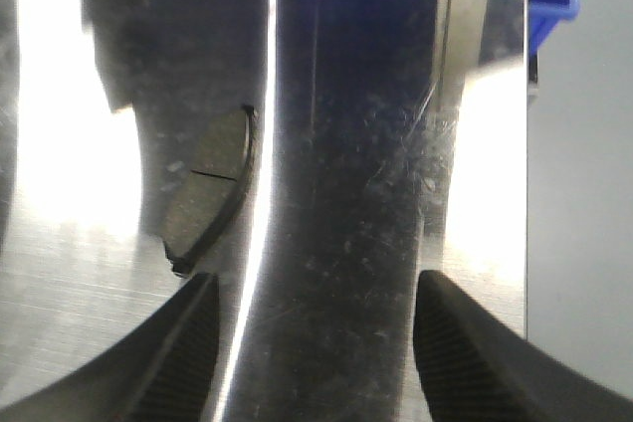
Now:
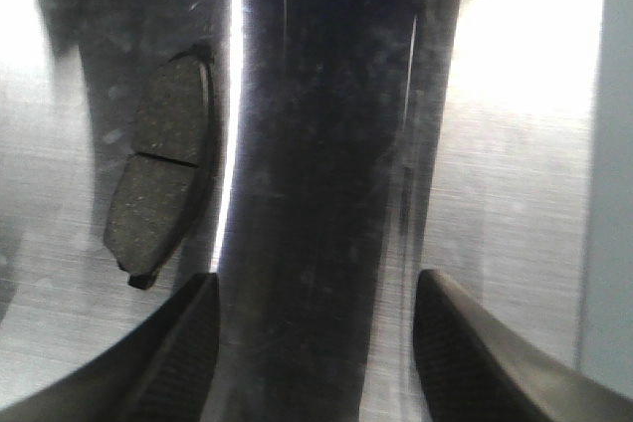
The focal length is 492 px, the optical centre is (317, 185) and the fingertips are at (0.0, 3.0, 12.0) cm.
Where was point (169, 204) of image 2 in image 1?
[212, 205]
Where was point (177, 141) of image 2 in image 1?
[223, 163]
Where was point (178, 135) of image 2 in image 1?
[225, 159]
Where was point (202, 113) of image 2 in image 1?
[244, 146]
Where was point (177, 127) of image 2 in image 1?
[225, 154]
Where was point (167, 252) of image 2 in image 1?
[205, 245]
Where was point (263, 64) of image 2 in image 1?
[289, 118]
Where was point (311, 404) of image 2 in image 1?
[309, 367]
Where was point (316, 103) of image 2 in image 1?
[325, 143]
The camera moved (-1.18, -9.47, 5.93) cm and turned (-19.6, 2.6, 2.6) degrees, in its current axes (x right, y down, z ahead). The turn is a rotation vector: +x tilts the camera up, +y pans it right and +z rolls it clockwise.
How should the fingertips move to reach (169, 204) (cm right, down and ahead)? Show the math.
Same point in image 1: (212, 205)
Lens distortion: small
Without the rotation = (212, 205) rotated by (19.6, -2.6, -2.6) degrees = (180, 37)
Parallax in y = 37 - 204 = -167 px
Pixels from centre = 37 - 185 = -148 px
Depth = (focal length * move down - pixels from centre * move ahead) / parallax = (492 * (-9.47) - (-148) * 5.93) / (-167) = (-4659.24 - (-877.64)) / (-167) = -3781.6 / (-167) = 22.6 cm
Right of the camera = (x - centre x) * depth / focal length = (169 - 317) * 22.6 / 492 = -6.8 cm
Down from the camera = (y - centre y) * depth / focal length = (204 - 185) * 22.6 / 492 = 0.9 cm
From the fingertips = (right, down, depth) - fingertips = (-6.8, 0.9, 22.6) - (0.0, 3.0, 12.0) = (-6.8, -2.1, 10.6) cm
Would closing now pinch that exact spot? no
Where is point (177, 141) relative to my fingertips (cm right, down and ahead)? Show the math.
Same point in image 1: (223, 163)
Lens distortion: small
Without the rotation = (223, 163) rotated by (19.6, -2.6, -2.6) degrees = (186, -11)
Parallax in y = -11 - 141 = -152 px
Pixels from centre = -11 - 185 = -196 px
Depth = (focal length * move down - pixels from centre * move ahead) / parallax = (492 * (-9.47) - (-196) * 5.93) / (-152) = (-4659.24 - (-1162.28)) / (-152) = -3496.96 / (-152) = 23.0 cm
Right of the camera = (x - centre x) * depth / focal length = (177 - 317) * 23.0 / 492 = -6.5 cm
Down from the camera = (y - centre y) * depth / focal length = (141 - 185) * 23.0 / 492 = -2.1 cm
From the fingertips = (right, down, depth) - fingertips = (-6.5, -2.1, 23.0) - (0.0, 3.0, 12.0) = (-6.5, -5.1, 11.0) cm
Would closing now pinch that exact spot? no
